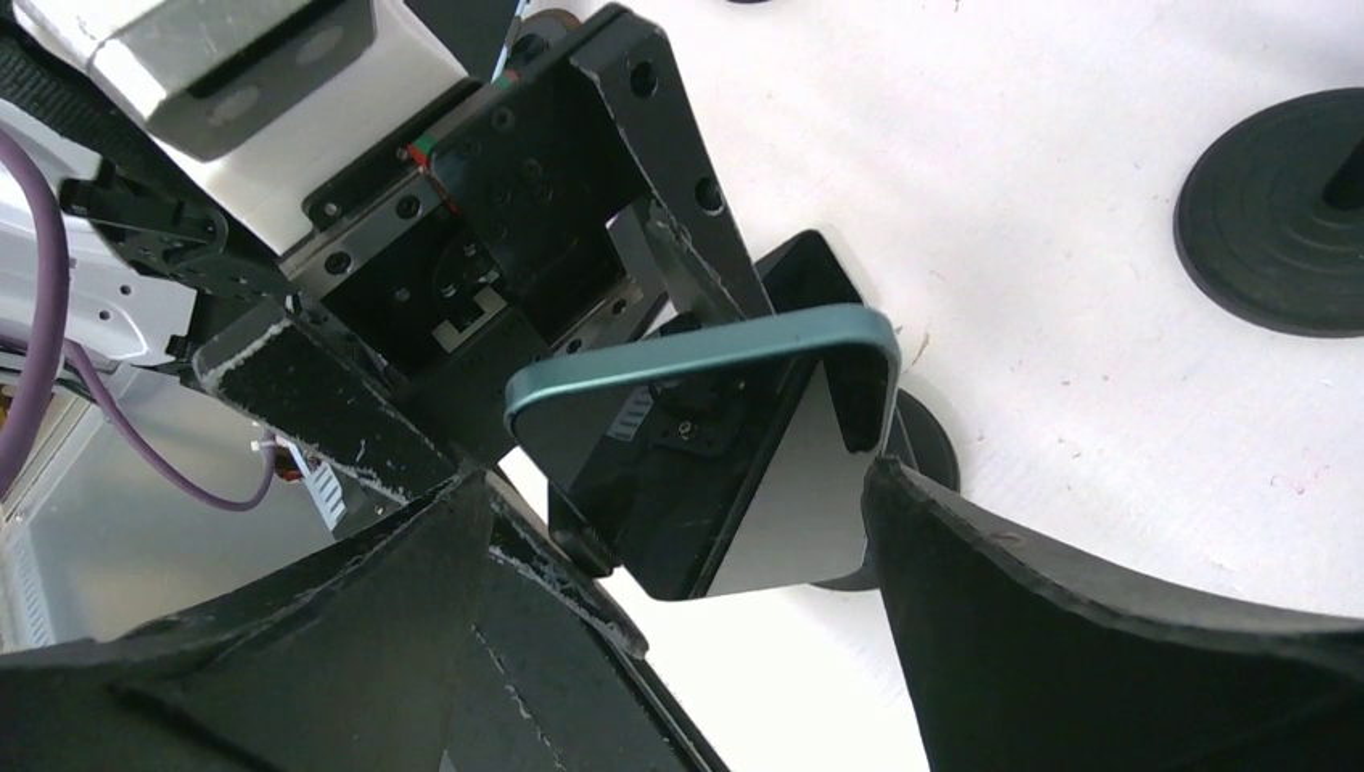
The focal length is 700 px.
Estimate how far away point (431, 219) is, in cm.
16.9
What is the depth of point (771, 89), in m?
0.460
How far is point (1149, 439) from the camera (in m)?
0.320
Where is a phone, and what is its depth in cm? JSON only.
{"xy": [698, 433], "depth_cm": 13.9}
